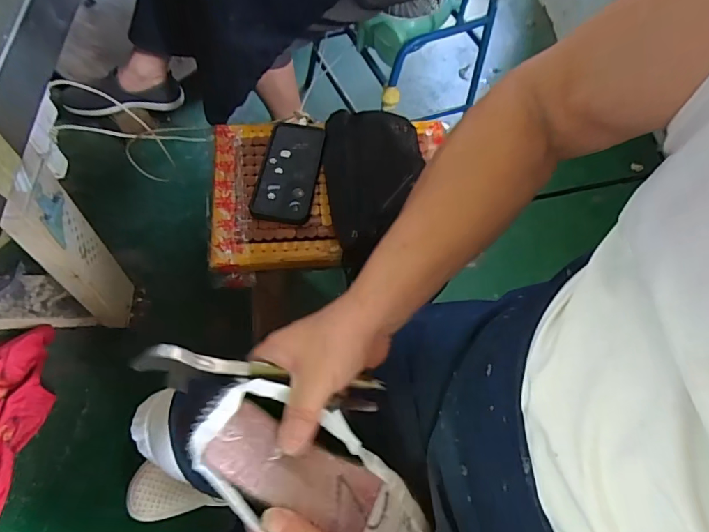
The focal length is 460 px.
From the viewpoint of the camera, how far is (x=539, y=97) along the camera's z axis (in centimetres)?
33.4

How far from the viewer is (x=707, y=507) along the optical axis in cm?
19.9

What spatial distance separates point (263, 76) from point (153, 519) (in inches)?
35.08

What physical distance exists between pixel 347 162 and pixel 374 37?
72.9cm

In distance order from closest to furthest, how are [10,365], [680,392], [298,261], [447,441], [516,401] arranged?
[680,392]
[516,401]
[447,441]
[298,261]
[10,365]

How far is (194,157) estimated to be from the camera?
1255mm

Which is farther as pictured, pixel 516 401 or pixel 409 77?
pixel 409 77

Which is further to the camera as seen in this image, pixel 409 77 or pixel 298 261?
pixel 409 77

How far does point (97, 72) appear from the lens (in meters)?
1.203

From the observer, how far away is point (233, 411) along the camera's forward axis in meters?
0.322

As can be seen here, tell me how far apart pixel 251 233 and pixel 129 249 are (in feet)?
2.143

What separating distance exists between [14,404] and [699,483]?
1063mm

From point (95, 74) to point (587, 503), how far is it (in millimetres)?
1397

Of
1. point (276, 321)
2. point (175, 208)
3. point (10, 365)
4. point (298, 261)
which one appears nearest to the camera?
point (298, 261)

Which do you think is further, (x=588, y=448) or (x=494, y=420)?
(x=494, y=420)

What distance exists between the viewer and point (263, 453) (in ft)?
1.057

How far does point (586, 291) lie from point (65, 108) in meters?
1.263

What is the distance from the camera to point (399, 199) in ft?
1.871

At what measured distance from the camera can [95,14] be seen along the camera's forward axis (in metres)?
1.361

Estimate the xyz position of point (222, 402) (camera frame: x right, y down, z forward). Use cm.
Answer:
(-9.4, 9.7, 32.0)

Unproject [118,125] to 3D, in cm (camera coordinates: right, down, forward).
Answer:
(-61.7, -36.7, 118.0)

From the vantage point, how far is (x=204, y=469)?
11.61 inches

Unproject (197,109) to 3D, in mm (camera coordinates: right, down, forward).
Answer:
(-439, -436, 1272)
